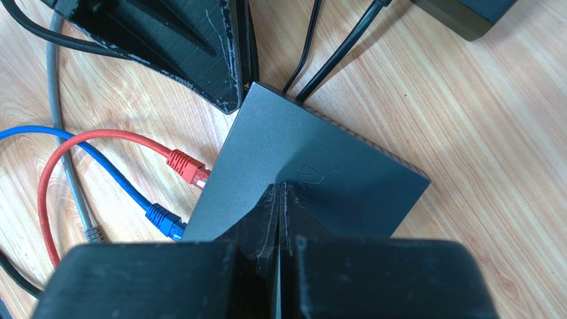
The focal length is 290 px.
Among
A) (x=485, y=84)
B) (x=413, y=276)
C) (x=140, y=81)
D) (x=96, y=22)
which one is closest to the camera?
(x=413, y=276)

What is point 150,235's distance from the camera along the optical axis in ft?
0.749

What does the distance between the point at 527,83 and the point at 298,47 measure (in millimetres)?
115

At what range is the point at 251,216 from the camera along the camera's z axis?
101 mm

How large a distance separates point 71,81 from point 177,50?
16.4cm

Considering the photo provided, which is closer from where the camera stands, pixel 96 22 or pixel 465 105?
pixel 96 22

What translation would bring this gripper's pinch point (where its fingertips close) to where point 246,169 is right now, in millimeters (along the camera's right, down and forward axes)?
(-18, -12, 6)

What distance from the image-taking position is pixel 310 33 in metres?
0.160

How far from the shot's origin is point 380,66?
0.154 m

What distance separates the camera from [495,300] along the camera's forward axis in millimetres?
153

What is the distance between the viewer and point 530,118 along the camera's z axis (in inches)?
5.33

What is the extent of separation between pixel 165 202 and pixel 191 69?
12.2 centimetres

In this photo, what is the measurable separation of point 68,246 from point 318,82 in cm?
27.3

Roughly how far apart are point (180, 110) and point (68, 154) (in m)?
0.124

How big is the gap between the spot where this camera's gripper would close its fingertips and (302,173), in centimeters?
1.6

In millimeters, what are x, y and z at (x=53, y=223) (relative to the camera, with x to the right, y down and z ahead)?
(-214, 61, 267)

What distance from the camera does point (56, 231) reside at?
268mm

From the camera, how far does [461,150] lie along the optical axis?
147 mm

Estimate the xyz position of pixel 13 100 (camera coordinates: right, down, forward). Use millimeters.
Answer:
(-244, -53, 258)

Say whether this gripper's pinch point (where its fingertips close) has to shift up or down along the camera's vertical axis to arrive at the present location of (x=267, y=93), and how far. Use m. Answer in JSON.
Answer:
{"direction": "up", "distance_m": 0.050}

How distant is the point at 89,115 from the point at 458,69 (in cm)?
26.0

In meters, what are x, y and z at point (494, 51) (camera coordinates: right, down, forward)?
(0.103, -0.052, 0.136)

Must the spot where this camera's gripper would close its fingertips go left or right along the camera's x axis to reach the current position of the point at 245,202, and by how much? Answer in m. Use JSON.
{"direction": "left", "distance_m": 0.019}

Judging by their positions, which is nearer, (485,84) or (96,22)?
(96,22)

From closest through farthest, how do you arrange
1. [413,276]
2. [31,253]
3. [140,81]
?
1. [413,276]
2. [140,81]
3. [31,253]

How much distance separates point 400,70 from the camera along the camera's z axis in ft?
0.494

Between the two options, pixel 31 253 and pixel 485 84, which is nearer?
pixel 485 84
